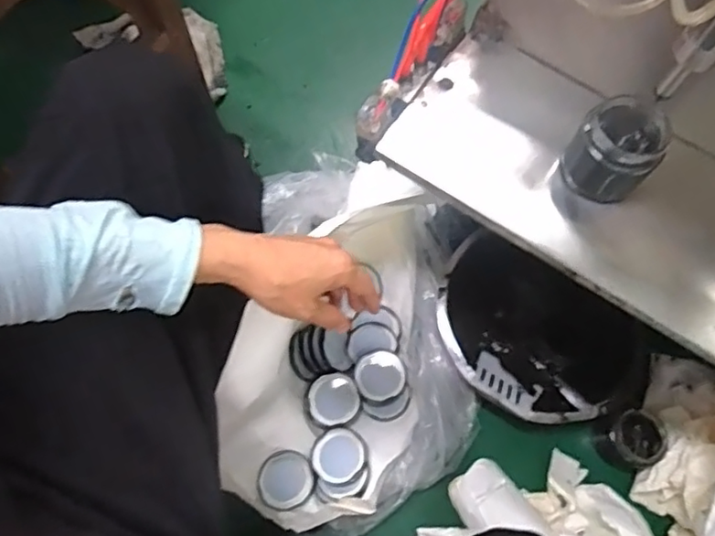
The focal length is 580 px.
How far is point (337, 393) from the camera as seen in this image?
719 millimetres

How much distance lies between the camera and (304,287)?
40.7 cm

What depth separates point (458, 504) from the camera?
0.670 meters

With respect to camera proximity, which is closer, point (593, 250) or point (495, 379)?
point (593, 250)

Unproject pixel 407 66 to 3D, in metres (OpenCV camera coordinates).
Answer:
(0.044, -0.178, 0.516)

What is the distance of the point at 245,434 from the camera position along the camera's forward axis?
26.11 inches

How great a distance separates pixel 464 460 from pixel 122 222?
0.509 meters

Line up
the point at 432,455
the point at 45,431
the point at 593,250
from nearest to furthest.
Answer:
1. the point at 45,431
2. the point at 593,250
3. the point at 432,455

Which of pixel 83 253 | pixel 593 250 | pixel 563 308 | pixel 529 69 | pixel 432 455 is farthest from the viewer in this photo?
pixel 563 308

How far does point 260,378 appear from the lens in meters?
0.635

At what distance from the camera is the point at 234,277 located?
1.275ft

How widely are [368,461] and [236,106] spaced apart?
55.2 cm

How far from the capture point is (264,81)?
0.915 metres

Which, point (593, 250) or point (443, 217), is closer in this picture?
point (593, 250)

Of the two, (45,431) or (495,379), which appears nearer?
(45,431)

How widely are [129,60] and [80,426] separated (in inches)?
10.83

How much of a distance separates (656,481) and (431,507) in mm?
264

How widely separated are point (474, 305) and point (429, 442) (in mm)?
191

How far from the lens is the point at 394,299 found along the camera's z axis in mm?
767

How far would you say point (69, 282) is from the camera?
0.337 metres

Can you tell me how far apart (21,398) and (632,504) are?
631 mm

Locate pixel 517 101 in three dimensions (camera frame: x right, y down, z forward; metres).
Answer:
(0.152, -0.158, 0.555)

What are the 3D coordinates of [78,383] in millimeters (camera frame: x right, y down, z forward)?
(-216, 89, 451)
